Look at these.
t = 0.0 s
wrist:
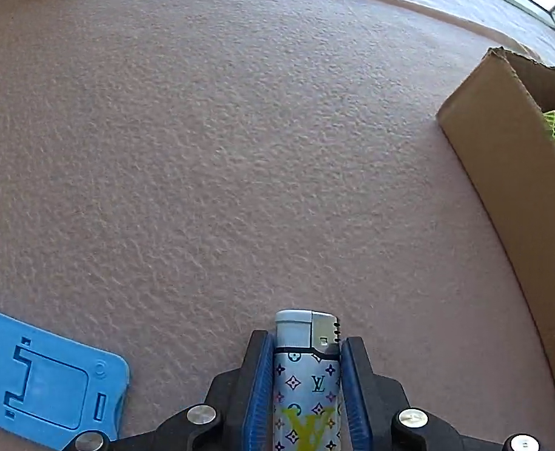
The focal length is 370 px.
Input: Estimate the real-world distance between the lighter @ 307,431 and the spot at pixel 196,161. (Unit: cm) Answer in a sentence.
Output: The lighter @ 307,431 and the spot at pixel 196,161 are 11.0 cm apart.
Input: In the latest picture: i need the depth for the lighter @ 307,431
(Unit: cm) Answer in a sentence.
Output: From the lens, the lighter @ 307,431 is about 10.2 cm away.
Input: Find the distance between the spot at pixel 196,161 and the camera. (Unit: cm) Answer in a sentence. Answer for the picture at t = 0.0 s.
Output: The spot at pixel 196,161 lies at roughly 15.1 cm from the camera.
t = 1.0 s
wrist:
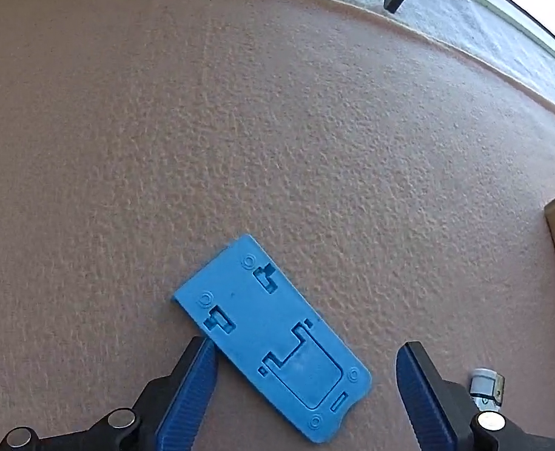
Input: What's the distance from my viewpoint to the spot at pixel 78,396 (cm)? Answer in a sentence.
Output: The spot at pixel 78,396 sits 10.3 cm from the camera.
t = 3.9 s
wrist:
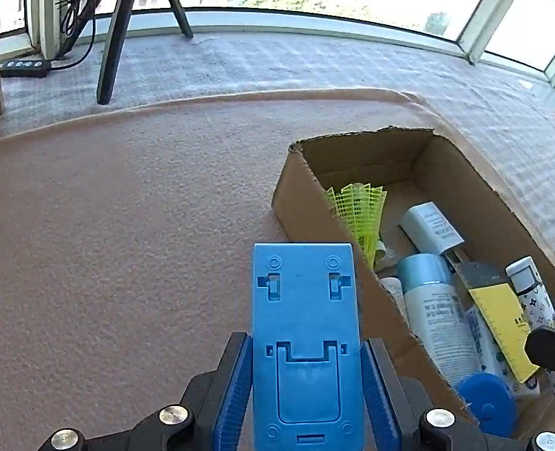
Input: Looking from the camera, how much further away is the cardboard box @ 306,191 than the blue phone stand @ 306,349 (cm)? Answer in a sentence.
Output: The depth of the cardboard box @ 306,191 exceeds that of the blue phone stand @ 306,349 by 12.4 cm.
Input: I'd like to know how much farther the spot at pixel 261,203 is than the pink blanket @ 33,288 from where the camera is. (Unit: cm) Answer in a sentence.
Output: Along the optical axis, the spot at pixel 261,203 is offset behind the pink blanket @ 33,288 by 9.3 cm.
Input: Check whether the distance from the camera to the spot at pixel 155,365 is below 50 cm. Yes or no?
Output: yes
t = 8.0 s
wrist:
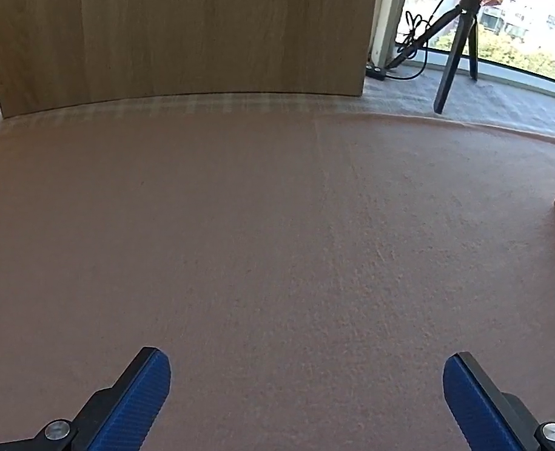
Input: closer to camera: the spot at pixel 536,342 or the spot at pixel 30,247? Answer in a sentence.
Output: Comparing the spot at pixel 536,342 with the spot at pixel 30,247, the nearer to the camera is the spot at pixel 536,342.
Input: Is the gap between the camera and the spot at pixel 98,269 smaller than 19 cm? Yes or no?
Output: no
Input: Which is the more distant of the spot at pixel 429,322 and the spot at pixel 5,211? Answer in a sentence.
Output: Of the spot at pixel 429,322 and the spot at pixel 5,211, the more remote from the camera is the spot at pixel 5,211.
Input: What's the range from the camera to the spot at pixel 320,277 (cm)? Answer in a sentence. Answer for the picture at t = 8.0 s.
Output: The spot at pixel 320,277 has a depth from the camera of 29.9 cm.
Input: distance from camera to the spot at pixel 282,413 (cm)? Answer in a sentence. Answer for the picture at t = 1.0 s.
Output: The camera sees the spot at pixel 282,413 at a depth of 11.9 cm.
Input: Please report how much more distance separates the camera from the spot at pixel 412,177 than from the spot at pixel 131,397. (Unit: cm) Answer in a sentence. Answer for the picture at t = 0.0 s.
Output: Depth-wise, the spot at pixel 412,177 exceeds the spot at pixel 131,397 by 8.1 cm.
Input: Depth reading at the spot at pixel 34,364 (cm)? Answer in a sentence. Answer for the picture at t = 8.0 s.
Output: The image puts the spot at pixel 34,364 at a depth of 23.4 cm.
